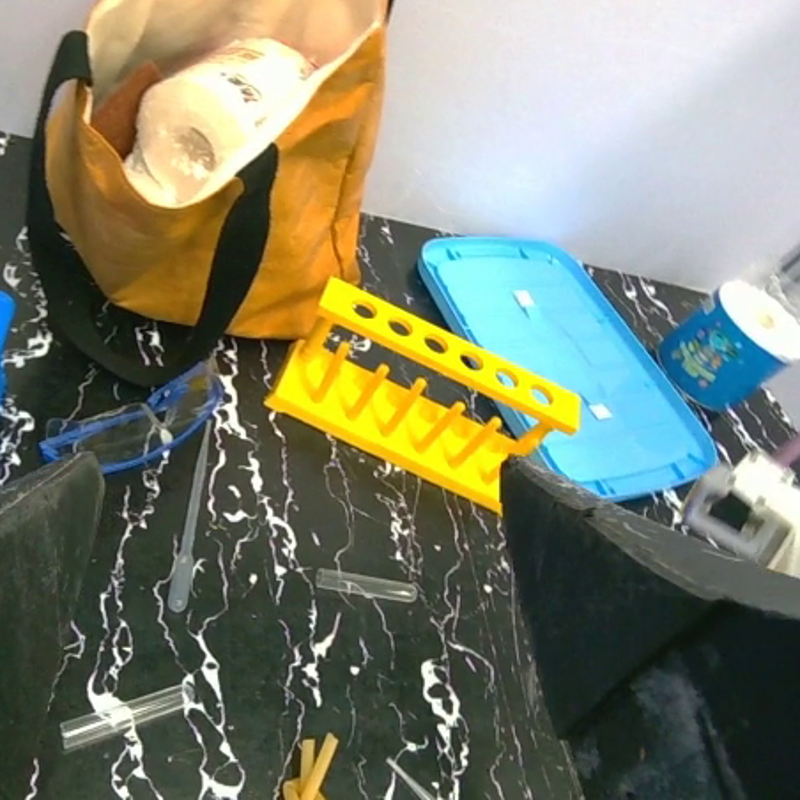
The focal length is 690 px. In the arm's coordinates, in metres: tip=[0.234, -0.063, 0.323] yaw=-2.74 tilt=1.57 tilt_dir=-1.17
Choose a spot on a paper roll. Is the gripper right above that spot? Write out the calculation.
Paper roll: pixel (202, 114)
Where the gripper would land: (112, 769)
Gap right in the image ≈ -0.029 m (measured parallel to the ground, though from here the point appears right of the landing spot)
Gap up in the image ≈ 0.365 m
Image right, in the arm's axes = (cos(yaw), sin(yaw)) = (cos(-2.74), sin(-2.74)) = (-0.920, -0.391)
Image up, in the arm's axes = (-sin(yaw), cos(yaw)) = (0.391, -0.920)
Move = gap right * image right + gap up * image up = -0.029 * (-0.920, -0.391) + 0.365 * (0.391, -0.920) = (0.169, -0.324) m
New position = tip + move = (0.234, -0.063) + (0.169, -0.324) = (0.403, -0.387) m
Distance to move = sqrt(0.169^2 + (-0.324)^2) = 0.365 m
Lined up (within 0.02 m)? 0.365 >= 0.02, so no
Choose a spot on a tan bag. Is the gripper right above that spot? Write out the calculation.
Tan bag: pixel (238, 261)
Where the gripper would land: (112, 769)
Gap right in the image ≈ 0.013 m
Gap up in the image ≈ 0.266 m
Image right, in the arm's axes = (cos(yaw), sin(yaw)) = (cos(-2.74), sin(-2.74)) = (-0.920, -0.391)
Image up, in the arm's axes = (-sin(yaw), cos(yaw)) = (0.391, -0.920)
Move = gap right * image right + gap up * image up = 0.013 * (-0.920, -0.391) + 0.266 * (0.391, -0.920) = (0.092, -0.250) m
New position = tip + move = (0.234, -0.063) + (0.092, -0.250) = (0.326, -0.313) m
Distance to move = sqrt(0.092^2 + (-0.250)^2) = 0.266 m
Lined up (within 0.02 m)? 0.266 >= 0.02, so no
